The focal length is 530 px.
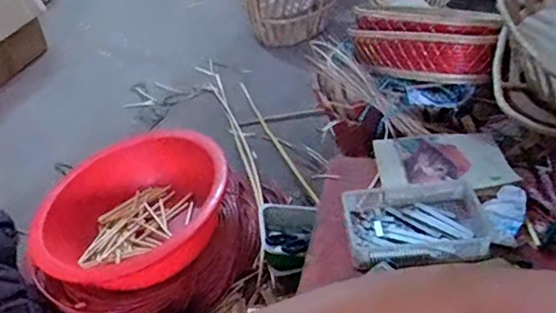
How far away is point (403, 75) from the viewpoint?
4.310ft

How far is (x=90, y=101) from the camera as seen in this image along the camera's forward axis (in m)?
2.004

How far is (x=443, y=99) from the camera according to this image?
4.199ft

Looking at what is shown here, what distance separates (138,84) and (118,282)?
1.111 metres

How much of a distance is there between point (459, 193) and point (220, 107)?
42.22 inches

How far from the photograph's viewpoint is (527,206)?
102.6 centimetres

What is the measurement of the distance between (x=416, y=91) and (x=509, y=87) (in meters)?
0.235

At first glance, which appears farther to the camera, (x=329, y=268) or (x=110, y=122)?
(x=110, y=122)

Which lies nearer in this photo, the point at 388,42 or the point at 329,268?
the point at 329,268

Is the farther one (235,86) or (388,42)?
(235,86)

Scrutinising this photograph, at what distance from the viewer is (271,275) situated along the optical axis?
3.838ft

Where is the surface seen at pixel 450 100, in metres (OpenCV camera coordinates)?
(0.416, -0.134, 1.266)

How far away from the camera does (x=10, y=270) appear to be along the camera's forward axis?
116.0 cm

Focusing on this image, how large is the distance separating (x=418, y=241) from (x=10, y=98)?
67.28 inches

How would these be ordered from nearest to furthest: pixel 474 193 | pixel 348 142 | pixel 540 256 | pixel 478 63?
pixel 540 256
pixel 474 193
pixel 478 63
pixel 348 142

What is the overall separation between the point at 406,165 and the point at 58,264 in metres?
0.768

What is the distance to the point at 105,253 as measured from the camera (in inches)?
46.92

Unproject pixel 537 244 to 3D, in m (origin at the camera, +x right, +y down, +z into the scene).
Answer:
(0.460, 0.156, 0.932)

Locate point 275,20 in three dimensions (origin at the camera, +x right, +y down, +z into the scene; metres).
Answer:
(-0.009, -0.580, 2.244)

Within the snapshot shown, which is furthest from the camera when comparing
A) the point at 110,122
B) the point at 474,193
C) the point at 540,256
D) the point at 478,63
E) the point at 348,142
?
the point at 110,122

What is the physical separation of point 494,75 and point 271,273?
2.102 feet

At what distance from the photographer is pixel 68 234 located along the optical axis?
1.216 metres

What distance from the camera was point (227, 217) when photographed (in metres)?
1.273
